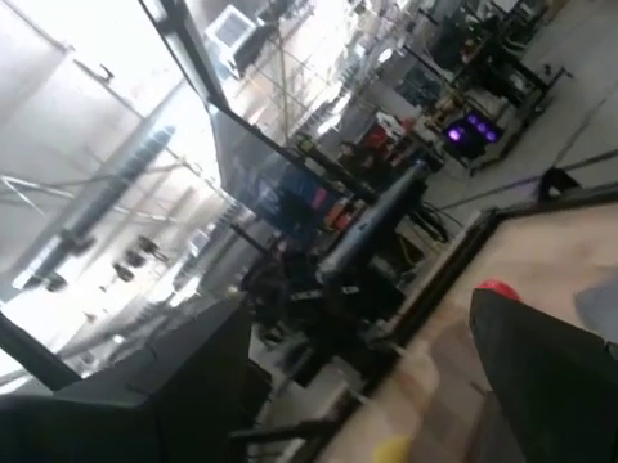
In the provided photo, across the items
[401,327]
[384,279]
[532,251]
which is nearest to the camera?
[532,251]

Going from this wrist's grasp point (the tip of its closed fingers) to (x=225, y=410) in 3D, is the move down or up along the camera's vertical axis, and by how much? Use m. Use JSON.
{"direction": "down", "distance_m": 0.018}

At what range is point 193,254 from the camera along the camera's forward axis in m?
4.48

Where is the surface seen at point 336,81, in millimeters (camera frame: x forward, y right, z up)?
(4603, 310, 1652)

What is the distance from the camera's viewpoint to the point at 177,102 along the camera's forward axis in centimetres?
384.6

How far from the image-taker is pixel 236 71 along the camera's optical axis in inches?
142.87

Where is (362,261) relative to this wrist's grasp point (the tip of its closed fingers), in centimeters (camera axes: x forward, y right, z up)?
(108.6, 14.0, -6.8)

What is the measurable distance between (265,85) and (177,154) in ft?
3.88

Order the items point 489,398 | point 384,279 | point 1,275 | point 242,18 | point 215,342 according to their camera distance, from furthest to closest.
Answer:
point 1,275 → point 242,18 → point 384,279 → point 489,398 → point 215,342

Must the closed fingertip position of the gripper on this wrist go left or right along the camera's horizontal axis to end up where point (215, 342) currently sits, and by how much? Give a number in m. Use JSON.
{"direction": "left", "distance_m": 0.032}

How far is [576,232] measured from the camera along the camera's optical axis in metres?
0.52

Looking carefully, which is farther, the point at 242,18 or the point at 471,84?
the point at 471,84

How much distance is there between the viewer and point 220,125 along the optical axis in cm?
127.2

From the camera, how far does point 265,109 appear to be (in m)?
4.49

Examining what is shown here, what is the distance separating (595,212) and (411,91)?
180.21 inches

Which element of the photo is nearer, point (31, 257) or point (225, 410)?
point (225, 410)

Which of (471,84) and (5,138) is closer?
(5,138)

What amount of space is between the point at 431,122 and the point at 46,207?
3.91 meters

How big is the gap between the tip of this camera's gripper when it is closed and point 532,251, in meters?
0.57

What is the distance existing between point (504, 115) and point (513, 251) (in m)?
4.29

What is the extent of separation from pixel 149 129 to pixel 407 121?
2.75 meters

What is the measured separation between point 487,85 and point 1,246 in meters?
4.80

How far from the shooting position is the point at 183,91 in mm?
3850

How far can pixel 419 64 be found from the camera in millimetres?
4721

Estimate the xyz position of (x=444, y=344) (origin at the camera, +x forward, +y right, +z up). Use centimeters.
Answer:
(44.8, 14.8, -12.2)

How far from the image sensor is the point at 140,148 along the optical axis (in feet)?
12.50

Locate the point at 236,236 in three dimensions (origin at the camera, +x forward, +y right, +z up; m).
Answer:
(4.549, -0.780, -0.050)
